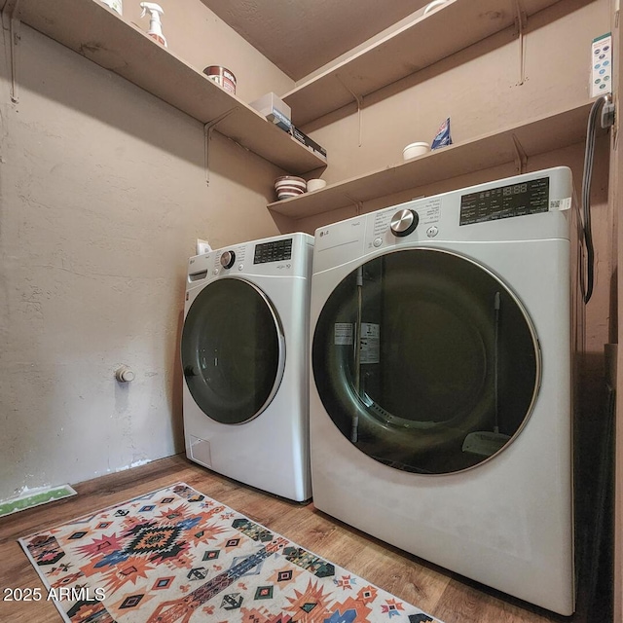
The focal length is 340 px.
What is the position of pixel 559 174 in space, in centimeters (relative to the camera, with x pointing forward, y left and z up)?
(70, -51, 28)

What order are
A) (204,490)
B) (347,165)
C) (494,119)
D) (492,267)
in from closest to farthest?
(492,267)
(204,490)
(494,119)
(347,165)

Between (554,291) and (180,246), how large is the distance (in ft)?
4.75

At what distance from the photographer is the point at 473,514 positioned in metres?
0.74

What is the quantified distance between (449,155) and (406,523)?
1.34 m

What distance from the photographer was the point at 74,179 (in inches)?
49.9

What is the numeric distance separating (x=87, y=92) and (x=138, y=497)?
1.50 metres

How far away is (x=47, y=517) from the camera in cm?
101

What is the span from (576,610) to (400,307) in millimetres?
717

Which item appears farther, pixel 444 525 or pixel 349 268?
pixel 349 268

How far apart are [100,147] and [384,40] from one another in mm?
1314

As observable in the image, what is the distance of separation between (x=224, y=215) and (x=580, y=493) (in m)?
1.85

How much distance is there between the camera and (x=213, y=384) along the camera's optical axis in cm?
133

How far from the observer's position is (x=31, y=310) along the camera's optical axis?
115cm

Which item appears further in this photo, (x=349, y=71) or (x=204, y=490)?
(x=349, y=71)

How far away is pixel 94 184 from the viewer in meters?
1.32

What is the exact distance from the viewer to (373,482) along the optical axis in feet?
2.91

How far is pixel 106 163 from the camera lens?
1.36 m

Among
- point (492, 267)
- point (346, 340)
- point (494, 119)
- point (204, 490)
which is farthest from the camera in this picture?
point (494, 119)

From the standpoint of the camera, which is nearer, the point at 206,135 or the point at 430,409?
the point at 430,409

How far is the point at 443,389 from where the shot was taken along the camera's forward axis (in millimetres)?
807

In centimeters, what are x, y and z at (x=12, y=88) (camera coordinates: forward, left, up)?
(114, 100, 75)

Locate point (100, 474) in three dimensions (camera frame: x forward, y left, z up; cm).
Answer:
(129, 80, -62)
